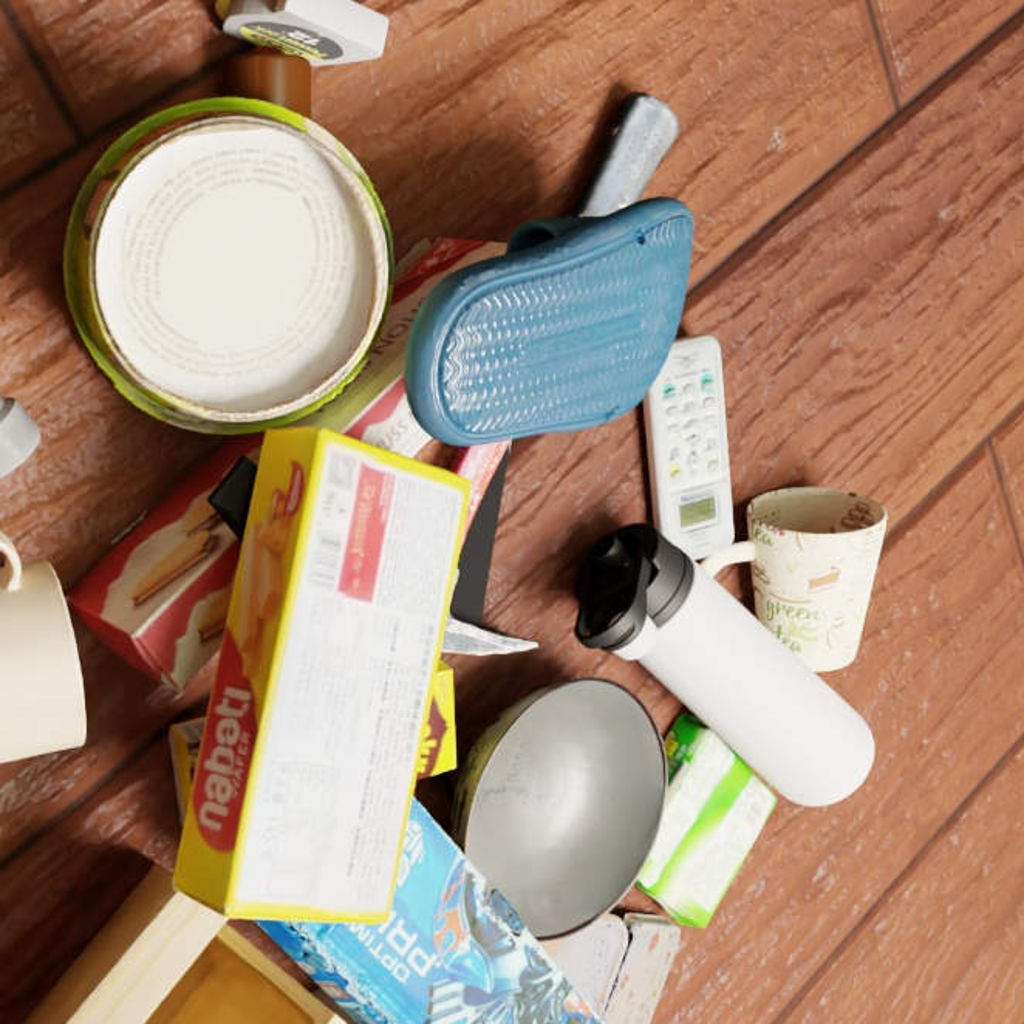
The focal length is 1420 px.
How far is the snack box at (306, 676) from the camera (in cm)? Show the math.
Edges: (371, 445), (271, 919)
Real size: about 20.7 cm
Size in the image = sqrt((371 - 271)^2 + (919 - 445)^2) = 484 px
Depth = focal length * real size / size in the image = 1420 * 20.7 / 484 = 60.7 cm
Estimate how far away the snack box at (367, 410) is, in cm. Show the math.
Edges: (98, 639), (504, 245)
Real size: about 26.9 cm
Size in the image = sqrt((504 - 98)^2 + (639 - 245)^2) = 566 px
Depth = focal length * real size / size in the image = 1420 * 26.9 / 566 = 67.5 cm
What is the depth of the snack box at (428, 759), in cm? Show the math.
Edges: (173, 779), (456, 714)
Real size: about 14.7 cm
Size in the image = sqrt((456 - 173)^2 + (779 - 714)^2) = 290 px
Depth = focal length * real size / size in the image = 1420 * 14.7 / 290 = 72.0 cm
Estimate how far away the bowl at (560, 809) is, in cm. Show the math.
Edges: (560, 684), (560, 936)
Real size: about 14.3 cm
Size in the image = 936 - 684 = 252 px
Depth = focal length * real size / size in the image = 1420 * 14.3 / 252 = 80.6 cm
